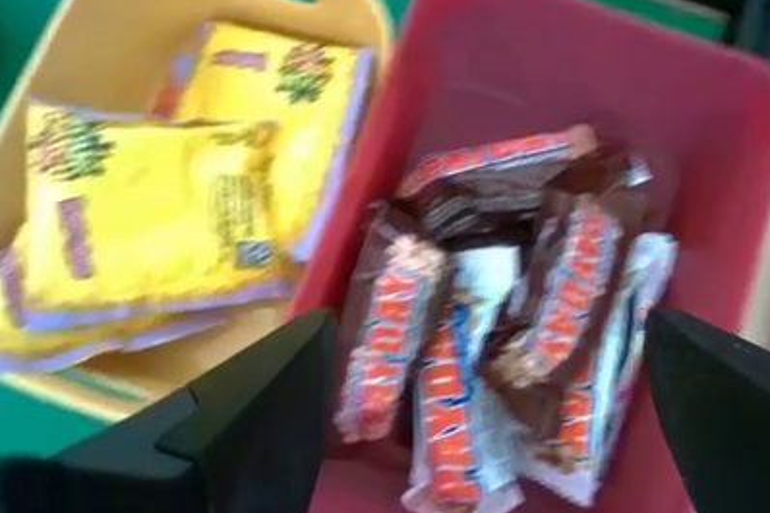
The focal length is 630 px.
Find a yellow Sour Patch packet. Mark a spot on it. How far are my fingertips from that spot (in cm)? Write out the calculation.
Where the fingertips would meet: at (491, 346), depth ~ 10.9 cm
Yellow Sour Patch packet: at (151, 237), depth ~ 20.4 cm
Forward = object depth - fingertip depth = 20.4 - 10.9 = 9.5 cm
Right of the fingertips ~ -10.1 cm
Down from the fingertips ~ -1.9 cm
Total distance = sqrt(forward**2 + right**2 + down**2) = sqrt(9.5**2 + (-10.1)**2 + (-1.9)**2) = 14.0 cm
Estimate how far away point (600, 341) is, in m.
0.217
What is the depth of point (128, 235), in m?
0.200
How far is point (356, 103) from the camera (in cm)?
22.5
